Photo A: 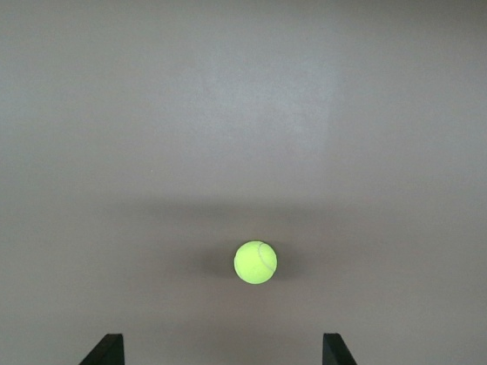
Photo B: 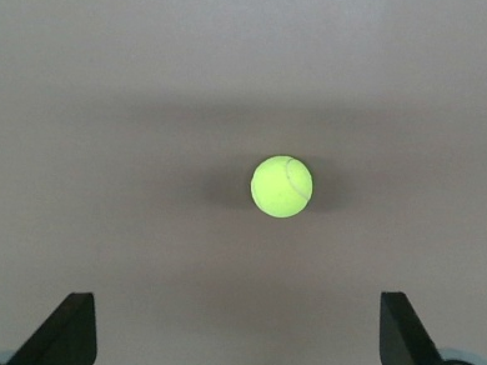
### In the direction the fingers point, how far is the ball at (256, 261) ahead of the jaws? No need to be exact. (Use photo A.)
About 31 centimetres.

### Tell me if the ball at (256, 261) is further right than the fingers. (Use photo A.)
Yes

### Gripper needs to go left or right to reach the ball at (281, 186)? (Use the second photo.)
Right for the ball at (281, 186).

